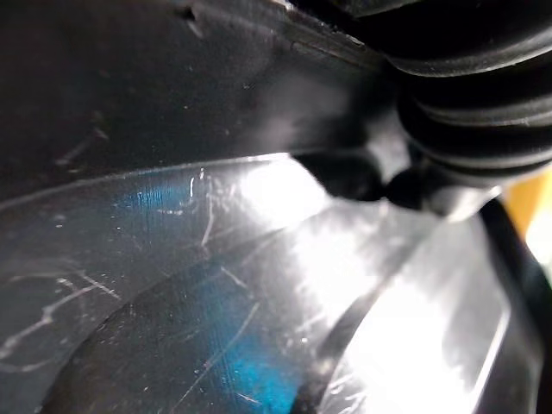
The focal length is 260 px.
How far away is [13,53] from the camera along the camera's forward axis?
43 mm

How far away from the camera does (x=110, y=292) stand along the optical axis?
2.55 inches

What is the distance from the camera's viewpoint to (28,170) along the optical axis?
0.188 ft

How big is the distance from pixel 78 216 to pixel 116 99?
0.029 m

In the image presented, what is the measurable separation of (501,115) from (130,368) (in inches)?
4.04

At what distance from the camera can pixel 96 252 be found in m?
0.065

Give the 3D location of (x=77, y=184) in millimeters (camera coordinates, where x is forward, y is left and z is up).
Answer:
(65, 51, 7)

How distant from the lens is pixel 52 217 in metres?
0.061

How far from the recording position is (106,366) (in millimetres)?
61

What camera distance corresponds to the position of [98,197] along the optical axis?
0.067m

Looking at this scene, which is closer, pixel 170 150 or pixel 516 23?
pixel 516 23

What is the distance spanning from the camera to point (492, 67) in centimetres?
5.1

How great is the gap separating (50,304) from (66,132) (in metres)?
0.038

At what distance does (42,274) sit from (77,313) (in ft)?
0.037

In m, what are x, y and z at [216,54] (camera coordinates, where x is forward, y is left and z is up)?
(0.057, 0.014, 0.035)

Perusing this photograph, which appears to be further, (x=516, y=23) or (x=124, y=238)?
(x=124, y=238)

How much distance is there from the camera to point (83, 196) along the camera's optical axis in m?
0.065

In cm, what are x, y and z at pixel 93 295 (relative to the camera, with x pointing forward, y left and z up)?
(6.3, 4.5, -1.9)
